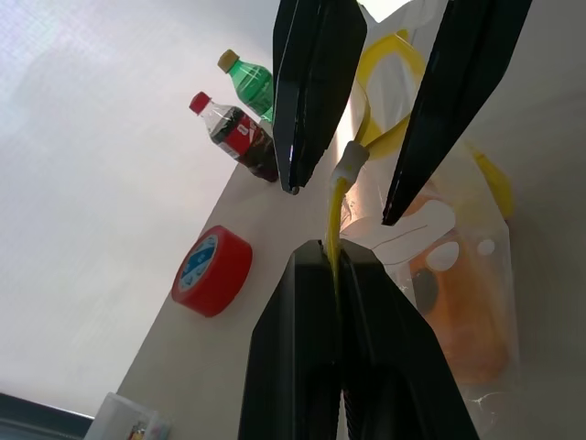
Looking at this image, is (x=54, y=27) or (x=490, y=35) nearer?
(x=490, y=35)

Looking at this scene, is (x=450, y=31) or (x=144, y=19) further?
(x=144, y=19)

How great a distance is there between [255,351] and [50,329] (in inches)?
31.59

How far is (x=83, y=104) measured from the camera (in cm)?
72.6

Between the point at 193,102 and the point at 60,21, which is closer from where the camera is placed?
the point at 193,102

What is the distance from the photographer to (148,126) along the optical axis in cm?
80.3

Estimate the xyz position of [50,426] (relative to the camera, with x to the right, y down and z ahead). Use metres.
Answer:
(-0.461, 0.389, 0.683)

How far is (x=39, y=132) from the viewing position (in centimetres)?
68.1

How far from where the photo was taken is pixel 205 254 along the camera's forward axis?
1.557ft

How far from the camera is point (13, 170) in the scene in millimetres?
658

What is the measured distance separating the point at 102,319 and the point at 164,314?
0.25 m

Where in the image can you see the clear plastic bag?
(459, 302)

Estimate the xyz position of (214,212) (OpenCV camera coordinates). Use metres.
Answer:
(-0.146, -0.020, 0.679)

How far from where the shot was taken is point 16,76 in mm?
658

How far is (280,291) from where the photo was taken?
74mm

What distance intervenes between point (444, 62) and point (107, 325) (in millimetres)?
831

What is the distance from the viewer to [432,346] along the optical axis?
0.06 metres

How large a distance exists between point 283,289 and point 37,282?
78.2 cm
